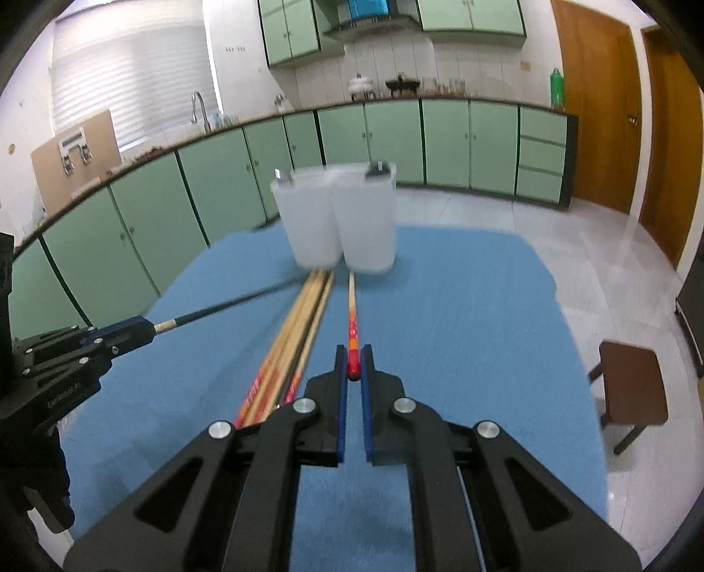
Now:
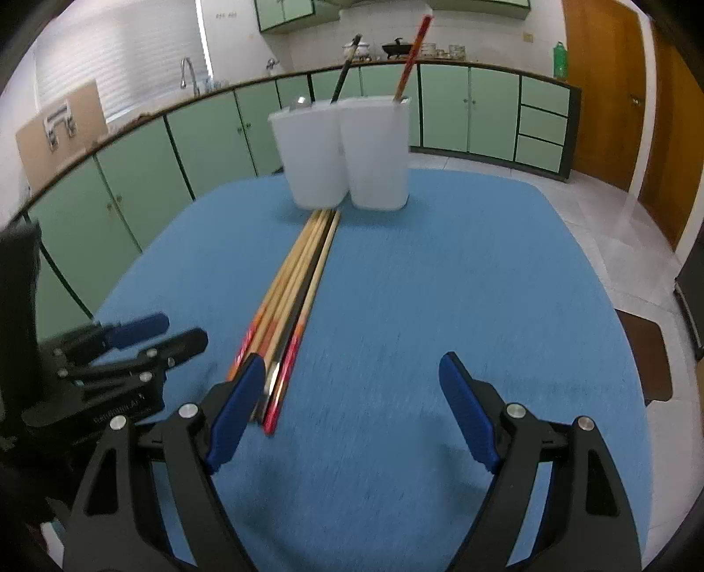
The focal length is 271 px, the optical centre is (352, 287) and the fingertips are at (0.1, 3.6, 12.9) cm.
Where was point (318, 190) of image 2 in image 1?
[316, 253]
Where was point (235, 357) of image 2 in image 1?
[245, 400]
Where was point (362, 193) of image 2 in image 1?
[354, 257]
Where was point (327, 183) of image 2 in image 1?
[323, 247]
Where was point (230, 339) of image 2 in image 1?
[242, 385]
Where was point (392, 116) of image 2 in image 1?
[378, 194]
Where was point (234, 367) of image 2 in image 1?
[244, 408]
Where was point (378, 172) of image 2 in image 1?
[365, 240]
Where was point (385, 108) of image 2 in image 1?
[371, 188]
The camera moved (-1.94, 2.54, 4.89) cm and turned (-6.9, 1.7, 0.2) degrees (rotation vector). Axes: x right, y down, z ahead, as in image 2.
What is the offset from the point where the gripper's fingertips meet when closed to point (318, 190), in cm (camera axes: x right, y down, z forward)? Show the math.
Same point in image 1: (316, 253)
Lens distortion: too large to triangulate
Depth ~ 29.7 cm
Right of the camera ~ -3.9 cm
Down from the camera ~ -11.2 cm
Offset = (right, down, depth) - fingertips = (-3.9, -11.2, 29.7) - (0.1, 3.6, 12.9) = (-4.0, -14.8, 16.8) cm
Between the fingers? no
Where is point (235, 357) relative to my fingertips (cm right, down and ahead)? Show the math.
Same point in image 1: (245, 400)
Lens distortion: too large to triangulate
Depth ~ 17.7 cm
Right of the camera ~ -8.4 cm
Down from the camera ~ 5.0 cm
Offset = (right, down, depth) - fingertips = (-8.4, 5.0, 17.7) - (0.1, 3.6, 12.9) = (-8.5, 1.4, 4.8) cm
Between the fingers? no
